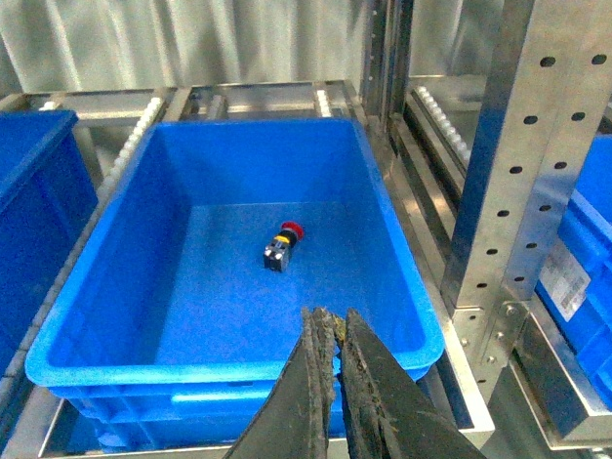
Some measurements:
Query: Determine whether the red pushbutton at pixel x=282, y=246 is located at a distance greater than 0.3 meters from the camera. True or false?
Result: True
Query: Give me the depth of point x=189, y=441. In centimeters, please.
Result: 37.2 centimeters, roughly.
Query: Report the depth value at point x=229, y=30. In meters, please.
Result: Looks like 1.074 meters.
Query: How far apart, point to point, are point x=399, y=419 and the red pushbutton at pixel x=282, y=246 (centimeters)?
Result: About 53.1 centimeters, straight-line.
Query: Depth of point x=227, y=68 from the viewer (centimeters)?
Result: That's 112.5 centimeters.
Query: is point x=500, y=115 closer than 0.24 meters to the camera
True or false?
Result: False
